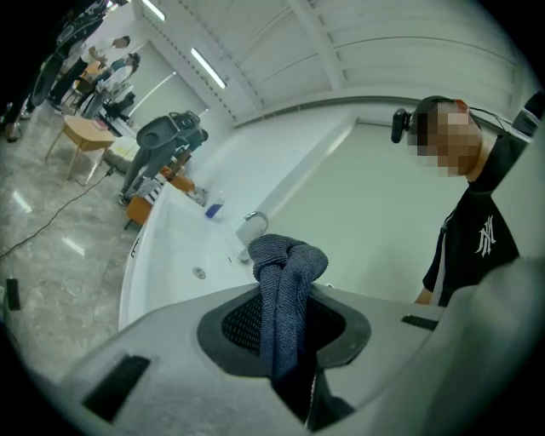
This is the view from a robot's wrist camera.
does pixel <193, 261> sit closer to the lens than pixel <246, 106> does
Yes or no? Yes.
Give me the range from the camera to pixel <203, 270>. ~55.5 centimeters.
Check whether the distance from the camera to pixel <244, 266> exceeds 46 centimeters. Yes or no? Yes.
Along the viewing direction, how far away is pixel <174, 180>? ~154.7 centimeters.
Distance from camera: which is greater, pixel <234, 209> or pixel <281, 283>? Pixel <234, 209>.
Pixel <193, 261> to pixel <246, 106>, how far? ~407.6 centimeters.
